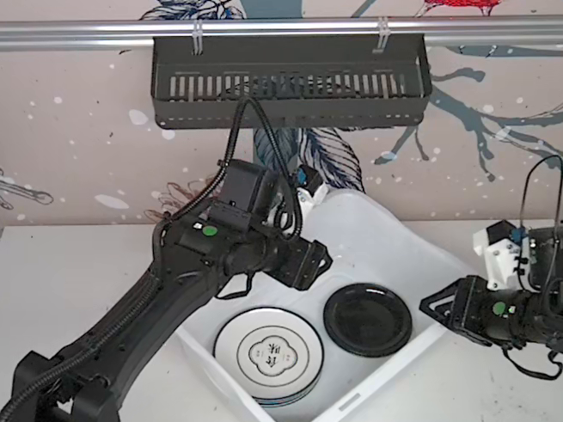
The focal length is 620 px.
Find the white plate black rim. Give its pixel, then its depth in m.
(273, 352), 1.027 m
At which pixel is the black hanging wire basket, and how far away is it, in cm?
(196, 82), 95.6 cm
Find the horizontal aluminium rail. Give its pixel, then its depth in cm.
(298, 29), 95.7 cm
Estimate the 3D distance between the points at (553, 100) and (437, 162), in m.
0.21
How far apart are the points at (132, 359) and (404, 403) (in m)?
0.57
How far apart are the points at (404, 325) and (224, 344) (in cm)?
30.4
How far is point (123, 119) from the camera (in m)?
1.10
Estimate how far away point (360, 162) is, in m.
1.17
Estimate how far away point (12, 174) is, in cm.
117.9
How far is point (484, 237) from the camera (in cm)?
76.7
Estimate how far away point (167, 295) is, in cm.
60.0
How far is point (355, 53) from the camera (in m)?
0.95
